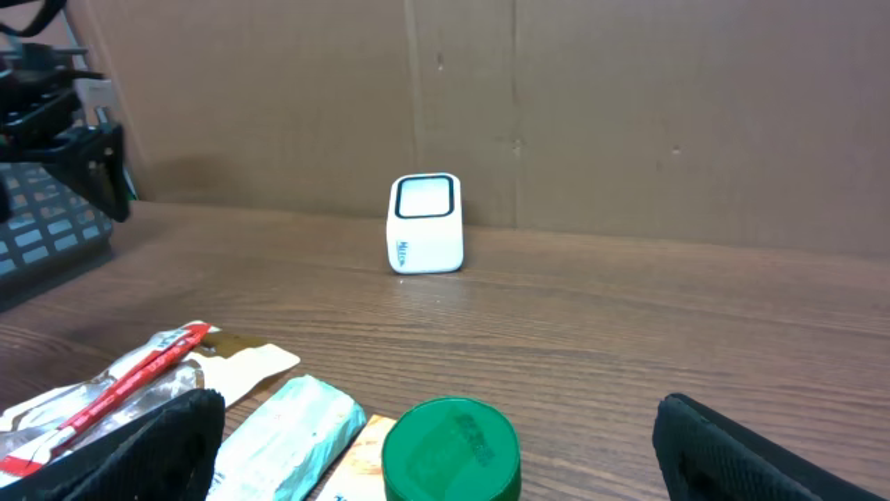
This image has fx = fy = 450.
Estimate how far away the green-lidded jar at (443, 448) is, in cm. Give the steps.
Actual span ~ 6.4 cm
Edge pixels: (383, 448), (519, 448)
Apparent span = 519 - 383 = 136 px
Distance from the camera = focal length * actual span / apparent span = 450 * 6.4 / 136 = 21.2 cm
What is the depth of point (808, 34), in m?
0.443
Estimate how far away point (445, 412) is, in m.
0.231
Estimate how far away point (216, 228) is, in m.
0.739
